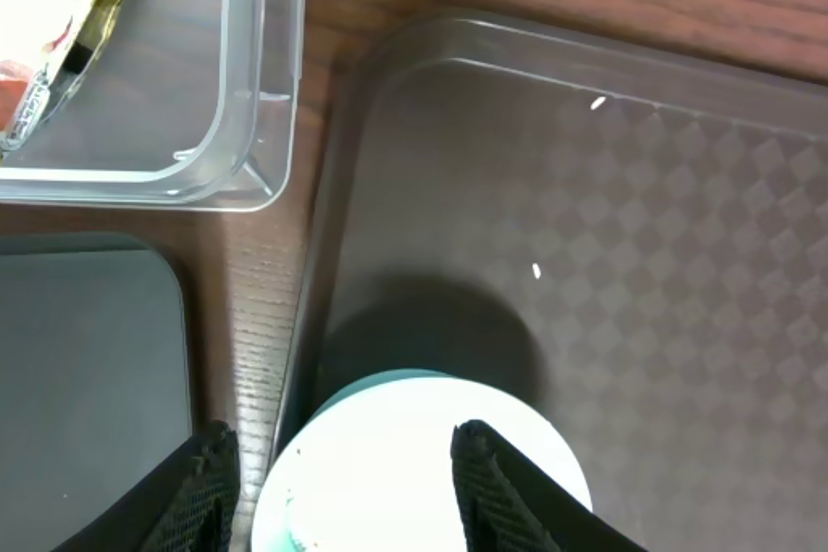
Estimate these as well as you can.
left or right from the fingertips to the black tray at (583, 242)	Right
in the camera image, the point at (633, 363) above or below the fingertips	Above
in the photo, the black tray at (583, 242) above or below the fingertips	Above
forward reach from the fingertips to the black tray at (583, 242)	5.2 in
